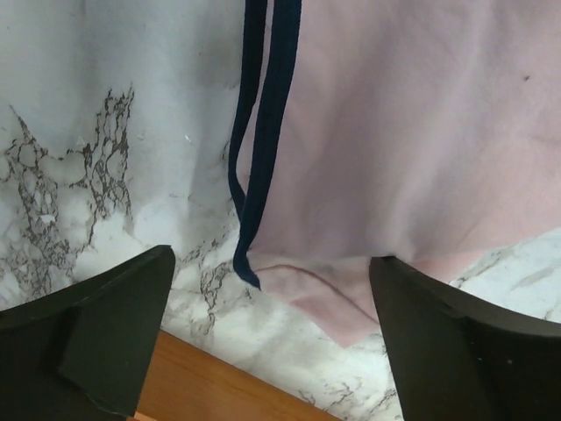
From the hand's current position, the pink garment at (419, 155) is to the right.
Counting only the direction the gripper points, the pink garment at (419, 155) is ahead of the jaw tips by 0.7cm.
